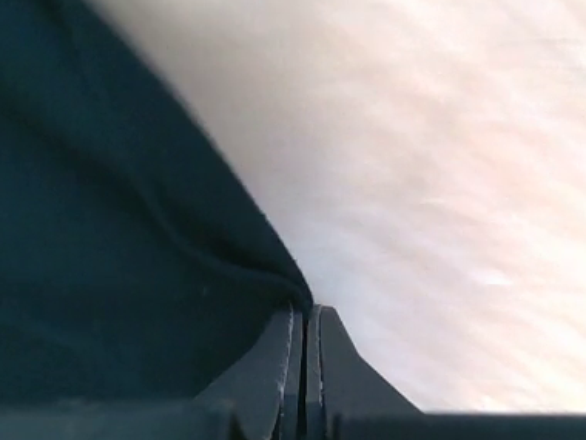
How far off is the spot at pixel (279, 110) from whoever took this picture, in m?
About 0.197 meters from the camera.
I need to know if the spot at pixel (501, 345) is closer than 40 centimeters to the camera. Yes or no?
yes
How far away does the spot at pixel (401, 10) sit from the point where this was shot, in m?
The depth is 0.199 meters.
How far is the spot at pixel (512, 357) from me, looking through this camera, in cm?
Approximately 23.0 centimeters.
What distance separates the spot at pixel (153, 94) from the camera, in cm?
Depth: 18.3 centimeters.
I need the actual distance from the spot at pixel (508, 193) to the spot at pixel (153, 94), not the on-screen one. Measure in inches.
I get 5.0 inches.
